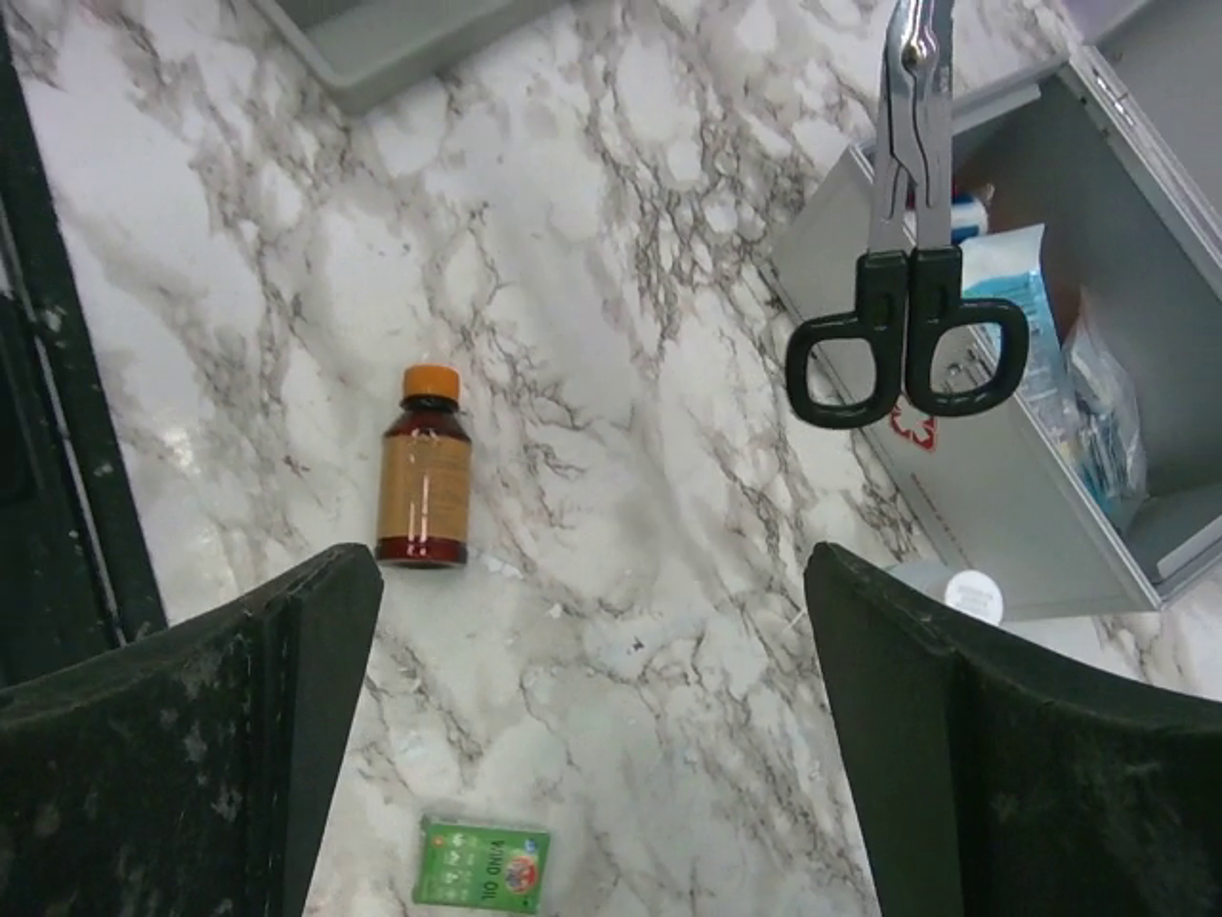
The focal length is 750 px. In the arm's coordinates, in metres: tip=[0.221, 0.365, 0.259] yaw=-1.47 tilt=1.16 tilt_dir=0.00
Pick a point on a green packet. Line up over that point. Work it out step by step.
Green packet: at (472, 868)
Where the gripper would land: (508, 636)
Gap right in the picture ≈ -0.015 m
Gap up in the picture ≈ -0.103 m
Picture right, in the arm's axes = (cos(yaw), sin(yaw)) = (cos(-1.47), sin(-1.47)) = (0.101, -0.995)
Picture up, in the arm's axes = (-sin(yaw), cos(yaw)) = (0.995, 0.101)
Move = gap right × picture right + gap up × picture up = -0.015 × (0.101, -0.995) + (-0.103) × (0.995, 0.101) = (-0.104, 0.005) m
Target = tip + move = (0.221, 0.365) + (-0.104, 0.005) = (0.117, 0.370) m
Distance to move = √((-0.104)² + 0.005²) = 0.104 m
Lined up before moving (within 0.02 m)? 0.104 ≥ 0.02, so no
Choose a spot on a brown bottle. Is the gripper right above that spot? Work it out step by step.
Brown bottle: at (426, 444)
Where the gripper would land: (508, 636)
Gap right in the picture ≈ -0.044 m
Gap up in the picture ≈ 0.087 m
Picture right, in the arm's axes = (cos(yaw), sin(yaw)) = (cos(-1.47), sin(-1.47)) = (0.101, -0.995)
Picture up, in the arm's axes = (-sin(yaw), cos(yaw)) = (0.995, 0.101)
Move = gap right × picture right + gap up × picture up = -0.044 × (0.101, -0.995) + 0.087 × (0.995, 0.101) = (0.082, 0.053) m
Target = tip + move = (0.221, 0.365) + (0.082, 0.053) = (0.303, 0.418) m
Distance to move = √(0.082² + 0.053²) = 0.098 m
Lined up (within 0.02 m)? 0.098 ≥ 0.02, so no
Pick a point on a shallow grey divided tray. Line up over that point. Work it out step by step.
Shallow grey divided tray: at (367, 48)
Where the gripper would land: (508, 636)
Gap right in the picture ≈ -0.096 m
Gap up in the picture ≈ 0.349 m
Picture right, in the arm's axes = (cos(yaw), sin(yaw)) = (cos(-1.47), sin(-1.47)) = (0.101, -0.995)
Picture up, in the arm's axes = (-sin(yaw), cos(yaw)) = (0.995, 0.101)
Move = gap right × picture right + gap up × picture up = -0.096 × (0.101, -0.995) + 0.349 × (0.995, 0.101) = (0.338, 0.131) m
Target = tip + move = (0.221, 0.365) + (0.338, 0.131) = (0.559, 0.496) m
Distance to move = √(0.338² + 0.131²) = 0.362 m
Lined up before moving (within 0.02 m)? 0.362 ≥ 0.02, so no
